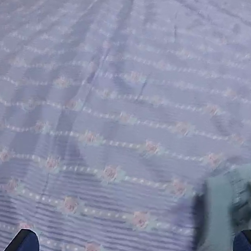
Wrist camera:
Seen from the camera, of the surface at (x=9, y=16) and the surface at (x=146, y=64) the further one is the surface at (x=9, y=16).
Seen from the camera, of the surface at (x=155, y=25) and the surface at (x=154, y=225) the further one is the surface at (x=155, y=25).
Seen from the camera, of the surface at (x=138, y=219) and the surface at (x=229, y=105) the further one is the surface at (x=229, y=105).
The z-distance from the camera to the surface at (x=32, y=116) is 14.6 inches.
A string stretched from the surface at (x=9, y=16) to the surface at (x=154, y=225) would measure 29.9 inches.
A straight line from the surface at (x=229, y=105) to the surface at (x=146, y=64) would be 6.7 inches long.
